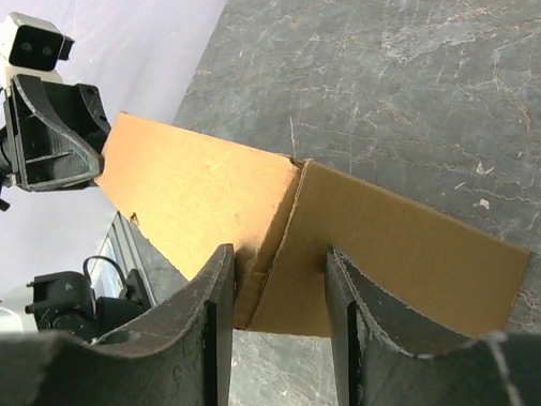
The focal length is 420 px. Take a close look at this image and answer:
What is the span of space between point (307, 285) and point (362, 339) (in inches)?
2.47

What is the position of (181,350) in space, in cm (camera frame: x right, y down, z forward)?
(-1.4, 2.4, 6.8)

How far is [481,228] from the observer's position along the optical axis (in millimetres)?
266

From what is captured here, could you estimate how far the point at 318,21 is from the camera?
1.568 feet

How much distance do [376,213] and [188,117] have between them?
60.8 cm

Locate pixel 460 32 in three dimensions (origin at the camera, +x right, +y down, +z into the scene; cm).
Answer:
(14.8, -13.3, 31.8)

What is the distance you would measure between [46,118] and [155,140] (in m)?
0.163

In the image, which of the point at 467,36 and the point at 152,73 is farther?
the point at 152,73

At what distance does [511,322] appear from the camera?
9.33 inches

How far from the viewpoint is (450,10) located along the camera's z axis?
0.331m

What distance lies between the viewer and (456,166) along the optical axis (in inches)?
11.49

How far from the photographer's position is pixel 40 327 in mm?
533

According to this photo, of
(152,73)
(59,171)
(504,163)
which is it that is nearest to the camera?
(504,163)

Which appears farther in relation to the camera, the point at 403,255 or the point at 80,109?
the point at 80,109

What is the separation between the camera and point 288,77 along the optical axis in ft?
1.631

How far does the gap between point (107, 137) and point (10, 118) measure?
9.3cm

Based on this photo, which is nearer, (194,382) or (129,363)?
(129,363)

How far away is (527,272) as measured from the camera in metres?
0.237

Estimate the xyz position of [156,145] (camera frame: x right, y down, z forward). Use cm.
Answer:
(-6.6, -3.4, 24.8)

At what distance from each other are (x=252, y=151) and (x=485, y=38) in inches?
9.37

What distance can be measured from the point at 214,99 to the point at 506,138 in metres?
0.469

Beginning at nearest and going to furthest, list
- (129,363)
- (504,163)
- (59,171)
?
(129,363) < (504,163) < (59,171)

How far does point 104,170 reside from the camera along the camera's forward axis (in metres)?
0.329
